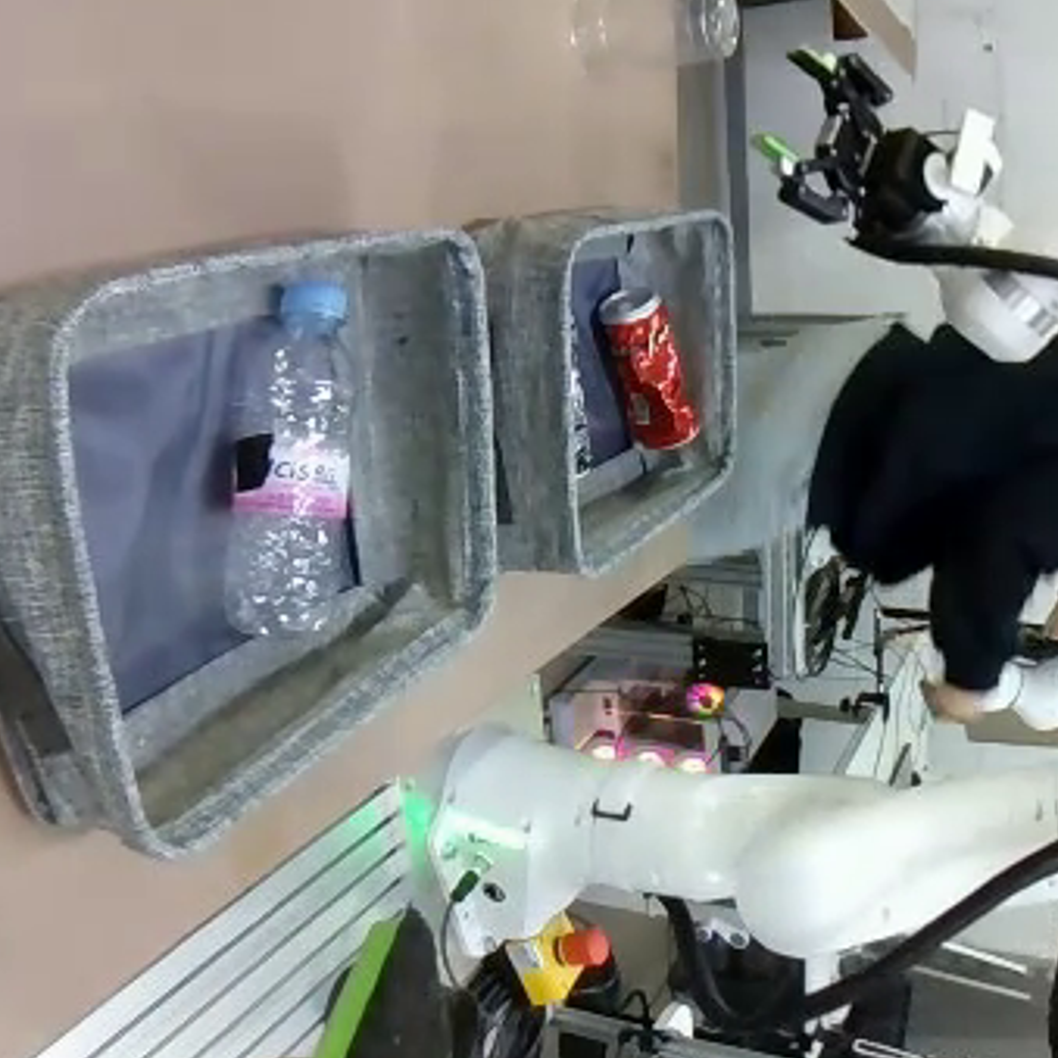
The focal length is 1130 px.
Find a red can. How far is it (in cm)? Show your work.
Position in the image: (663, 422)
Edges: (627, 292), (672, 448)
Size in the image = √((672 - 627)² + (448 - 292)²) = 162 px
Real size ≈ 13.2 cm
Distance = focal length × real size / size in the image = 1130 × 13.2 / 162 = 92.1 cm
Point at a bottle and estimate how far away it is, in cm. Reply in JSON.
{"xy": [288, 507], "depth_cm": 49.7}
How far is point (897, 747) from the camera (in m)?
2.552
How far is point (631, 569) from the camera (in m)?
0.969
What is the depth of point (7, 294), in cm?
36.9
